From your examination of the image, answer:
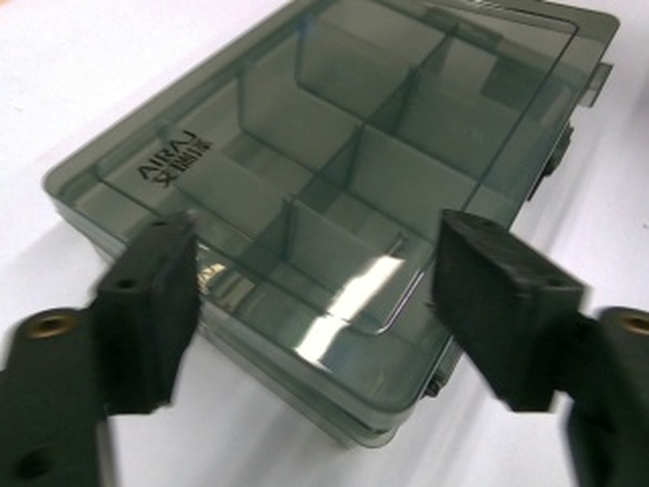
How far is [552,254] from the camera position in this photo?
20.5cm

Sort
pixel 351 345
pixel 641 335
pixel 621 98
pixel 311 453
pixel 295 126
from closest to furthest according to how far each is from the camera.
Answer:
pixel 641 335 → pixel 311 453 → pixel 351 345 → pixel 295 126 → pixel 621 98

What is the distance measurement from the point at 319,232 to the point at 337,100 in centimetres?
11.3

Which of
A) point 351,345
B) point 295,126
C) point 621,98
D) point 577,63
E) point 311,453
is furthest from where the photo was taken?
point 621,98

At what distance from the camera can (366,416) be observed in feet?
0.380

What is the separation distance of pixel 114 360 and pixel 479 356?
0.205 ft

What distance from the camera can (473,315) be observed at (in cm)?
8.2

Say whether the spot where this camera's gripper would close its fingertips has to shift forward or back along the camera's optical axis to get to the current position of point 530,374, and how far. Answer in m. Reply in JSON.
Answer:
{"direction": "back", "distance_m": 0.043}

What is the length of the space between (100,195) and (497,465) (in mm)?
168

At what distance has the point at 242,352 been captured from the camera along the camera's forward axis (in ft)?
0.409

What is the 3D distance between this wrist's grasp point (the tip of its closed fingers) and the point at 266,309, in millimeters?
64

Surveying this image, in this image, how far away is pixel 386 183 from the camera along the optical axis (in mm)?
188

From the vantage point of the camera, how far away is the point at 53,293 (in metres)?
0.163

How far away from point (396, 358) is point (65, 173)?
0.136m

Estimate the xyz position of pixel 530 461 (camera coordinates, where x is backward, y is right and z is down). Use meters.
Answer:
(-0.156, 0.070, 0.075)

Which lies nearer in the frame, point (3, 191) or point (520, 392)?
point (520, 392)

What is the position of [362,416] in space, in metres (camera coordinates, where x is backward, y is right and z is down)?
(-0.116, 0.010, 0.045)

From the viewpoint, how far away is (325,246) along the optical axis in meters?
0.154

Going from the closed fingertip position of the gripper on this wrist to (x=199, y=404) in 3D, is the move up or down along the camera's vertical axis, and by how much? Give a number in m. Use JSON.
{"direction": "down", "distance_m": 0.049}

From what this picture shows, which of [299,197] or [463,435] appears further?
[299,197]

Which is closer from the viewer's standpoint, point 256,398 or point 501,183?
point 256,398

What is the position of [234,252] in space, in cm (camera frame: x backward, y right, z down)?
(-18.0, -3.8, 0.4)

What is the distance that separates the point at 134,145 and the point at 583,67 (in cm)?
20.2

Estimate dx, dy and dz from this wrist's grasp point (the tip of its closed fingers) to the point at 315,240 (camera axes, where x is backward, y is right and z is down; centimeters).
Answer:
(-4.1, -0.3, -0.9)

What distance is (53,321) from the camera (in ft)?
0.203

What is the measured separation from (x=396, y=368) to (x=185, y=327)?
0.341ft

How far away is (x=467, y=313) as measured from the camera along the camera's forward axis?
8.4cm
